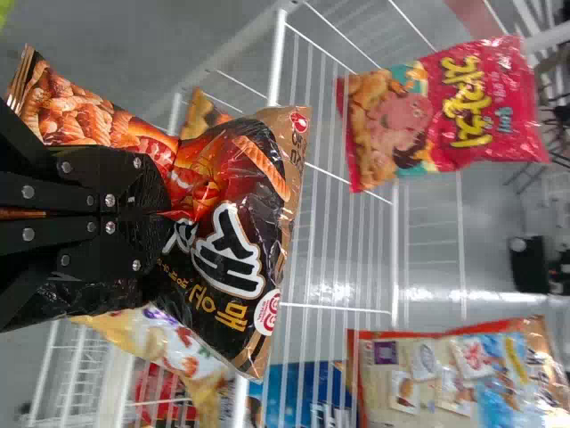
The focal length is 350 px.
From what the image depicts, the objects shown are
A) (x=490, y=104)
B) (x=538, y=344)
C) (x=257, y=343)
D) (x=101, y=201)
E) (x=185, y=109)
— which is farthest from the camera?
(x=185, y=109)

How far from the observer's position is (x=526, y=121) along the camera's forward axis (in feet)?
1.30

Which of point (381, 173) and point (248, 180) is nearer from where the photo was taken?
point (248, 180)

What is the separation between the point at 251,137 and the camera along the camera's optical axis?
18.7cm

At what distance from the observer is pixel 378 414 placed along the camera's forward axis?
1.280 ft

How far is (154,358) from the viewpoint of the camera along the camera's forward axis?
47.9 cm

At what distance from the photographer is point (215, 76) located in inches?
21.88

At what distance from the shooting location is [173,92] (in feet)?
2.02

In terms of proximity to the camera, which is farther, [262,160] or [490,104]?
[490,104]

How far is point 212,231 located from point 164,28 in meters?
1.49

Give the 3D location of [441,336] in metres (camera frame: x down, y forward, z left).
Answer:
(0.139, 0.388, -0.169)

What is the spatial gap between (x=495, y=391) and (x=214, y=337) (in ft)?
1.04

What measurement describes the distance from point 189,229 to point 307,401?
0.38m

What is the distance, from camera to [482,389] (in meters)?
0.35

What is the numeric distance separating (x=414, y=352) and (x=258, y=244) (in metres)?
0.30

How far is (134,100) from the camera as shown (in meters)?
1.28

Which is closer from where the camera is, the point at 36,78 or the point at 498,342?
the point at 36,78

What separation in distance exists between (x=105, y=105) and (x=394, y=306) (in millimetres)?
446

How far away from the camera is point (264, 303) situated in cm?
17.6

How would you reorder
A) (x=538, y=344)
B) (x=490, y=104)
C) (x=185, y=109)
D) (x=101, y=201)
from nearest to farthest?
(x=101, y=201) → (x=538, y=344) → (x=490, y=104) → (x=185, y=109)

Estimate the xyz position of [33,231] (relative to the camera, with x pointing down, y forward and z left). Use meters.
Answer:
(0.006, 0.099, 0.073)

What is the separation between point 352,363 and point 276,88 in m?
0.34

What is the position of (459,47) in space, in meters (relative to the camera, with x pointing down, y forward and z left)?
(-0.211, 0.445, -0.217)
